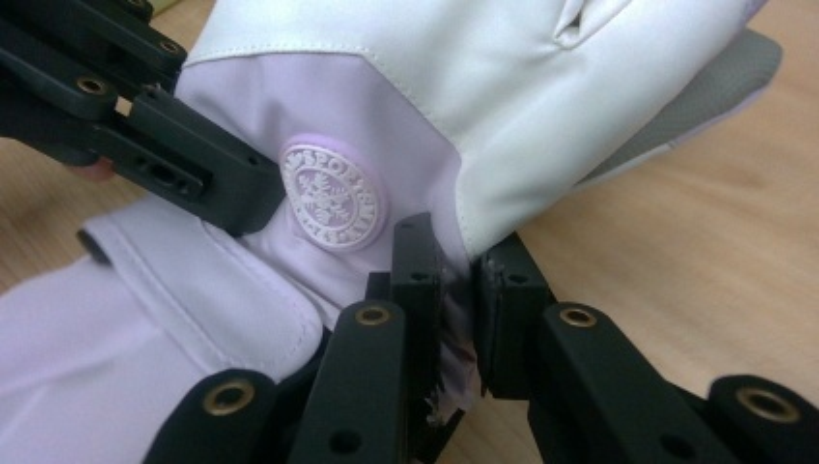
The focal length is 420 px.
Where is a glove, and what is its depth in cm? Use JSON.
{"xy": [441, 109], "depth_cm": 8.6}
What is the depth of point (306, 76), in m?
0.09
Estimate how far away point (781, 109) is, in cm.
16.7
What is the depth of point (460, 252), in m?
0.10
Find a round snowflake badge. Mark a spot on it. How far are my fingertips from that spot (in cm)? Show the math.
Where the fingertips would meet: pixel (442, 256), depth ≈ 11.2 cm
Round snowflake badge: pixel (331, 190), depth ≈ 9.8 cm
Forward = object depth − fingertip depth = 9.8 − 11.2 = -1.4 cm
Right of the fingertips ≈ -2.7 cm
Down from the fingertips ≈ -1.6 cm
Distance = √(forward² + right² + down²) = √((-1.4)² + (-2.7)² + (-1.6)²) = 3.4 cm
